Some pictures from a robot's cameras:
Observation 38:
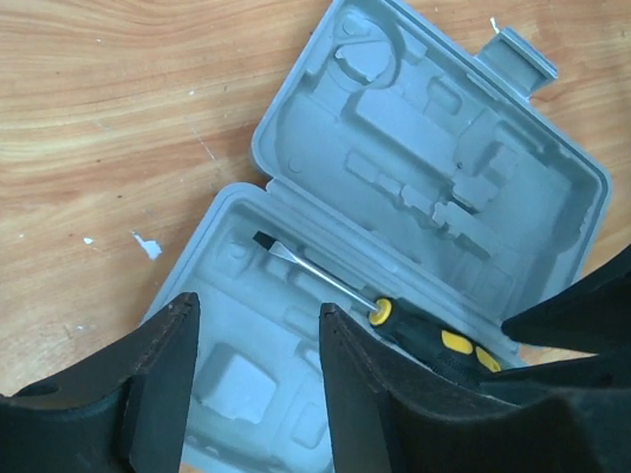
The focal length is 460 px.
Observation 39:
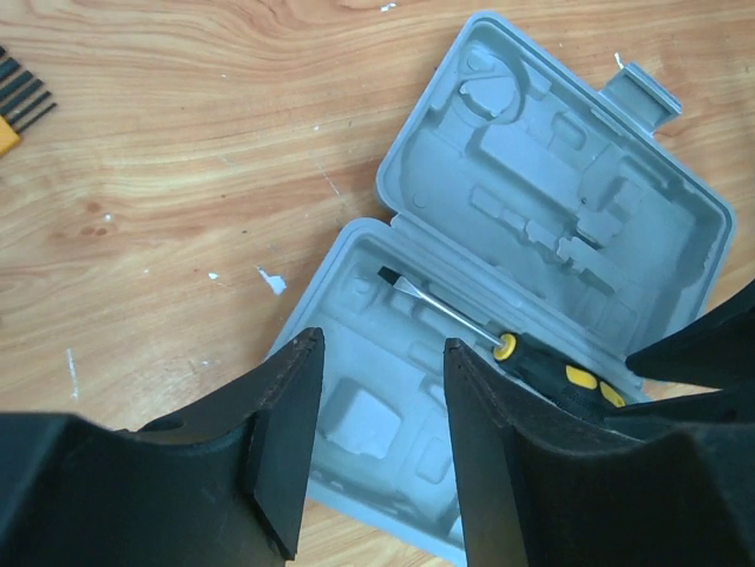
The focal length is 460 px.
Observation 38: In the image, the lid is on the right.
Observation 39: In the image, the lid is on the right.
